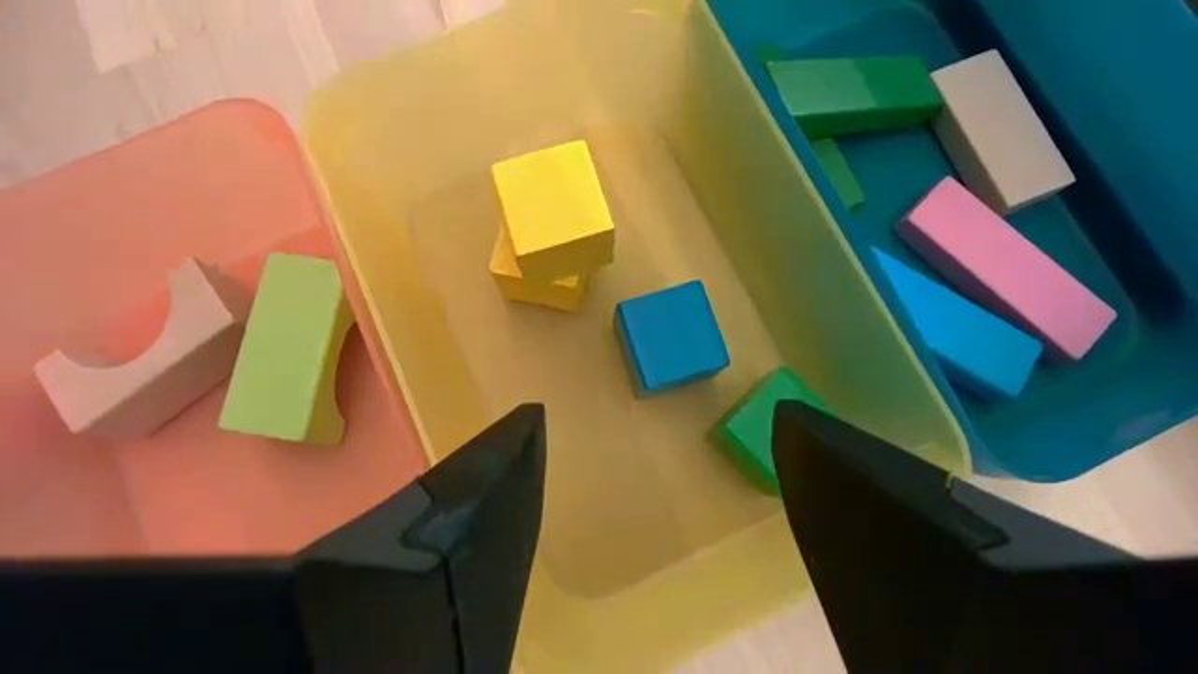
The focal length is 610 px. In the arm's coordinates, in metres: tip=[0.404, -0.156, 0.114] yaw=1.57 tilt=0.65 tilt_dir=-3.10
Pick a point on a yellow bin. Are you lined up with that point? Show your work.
Yellow bin: at (562, 487)
Where the gripper would land, going straight down: (636, 480)
Gap right in the picture ≈ -0.026 m
Gap up in the picture ≈ -0.003 m
Picture right, in the arm's axes = (cos(yaw), sin(yaw)) = (cos(1.57), sin(1.57)) = (0.001, 1.000)
Picture up, in the arm's axes = (-sin(yaw), cos(yaw)) = (-1.000, 0.001)
Move = gap right · picture right + gap up · picture up = -0.026 · (0.001, 1.000) + (-0.003) · (-1.000, 0.001) = (0.003, -0.026) m
New position = tip + move = (0.404, -0.156) + (0.003, -0.026) = (0.407, -0.182) m
Length of the move = √(0.003² + (-0.026)²) = 0.026 m
Lined up (within 0.02 m)? 0.026 ≥ 0.02, so no
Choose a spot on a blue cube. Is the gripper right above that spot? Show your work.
Blue cube: at (669, 337)
Where the gripper would land, going straight down: (636, 480)
Gap right in the picture ≈ 0.010 m
Gap up in the picture ≈ 0.042 m
Picture right, in the arm's axes = (cos(yaw), sin(yaw)) = (cos(1.57), sin(1.57)) = (0.001, 1.000)
Picture up, in the arm's axes = (-sin(yaw), cos(yaw)) = (-1.000, 0.001)
Move = gap right · picture right + gap up · picture up = 0.010 · (0.001, 1.000) + 0.042 · (-1.000, 0.001) = (-0.042, 0.010) m
New position = tip + move = (0.404, -0.156) + (-0.042, 0.010) = (0.362, -0.146) m
Length of the move = √((-0.042)² + 0.010²) = 0.043 m
Lined up (within 0.02 m)? 0.043 ≥ 0.02, so no
